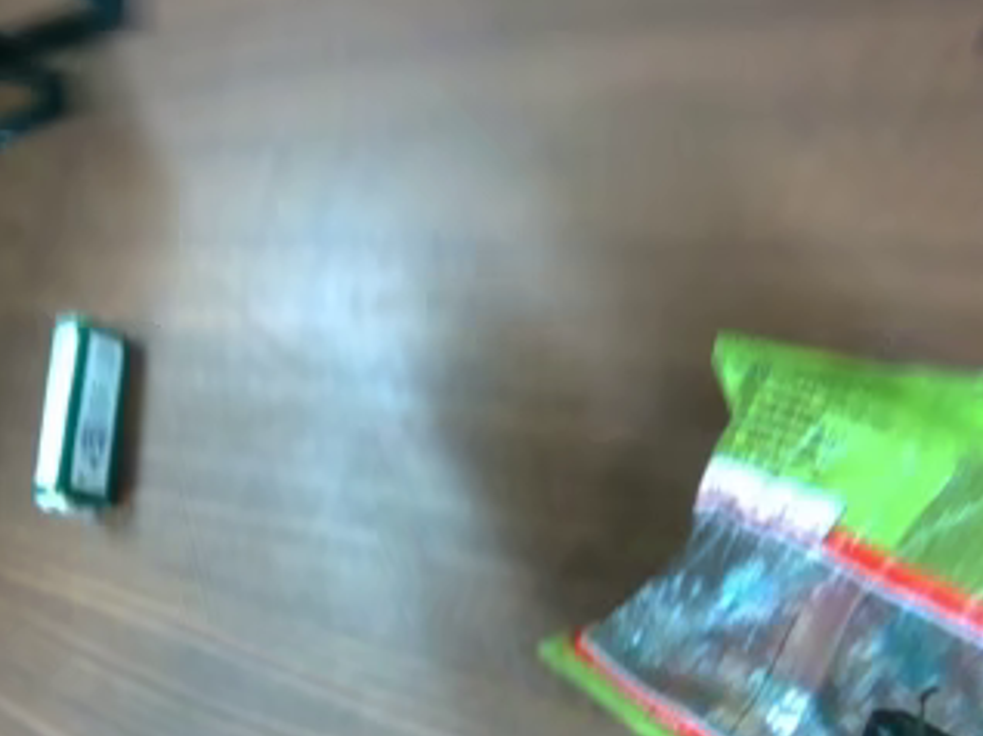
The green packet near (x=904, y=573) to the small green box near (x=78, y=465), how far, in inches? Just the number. 14.5
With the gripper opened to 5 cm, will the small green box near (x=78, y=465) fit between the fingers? Yes.
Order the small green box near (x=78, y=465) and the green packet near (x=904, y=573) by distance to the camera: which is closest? green packet
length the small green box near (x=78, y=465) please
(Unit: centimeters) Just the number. 9.9
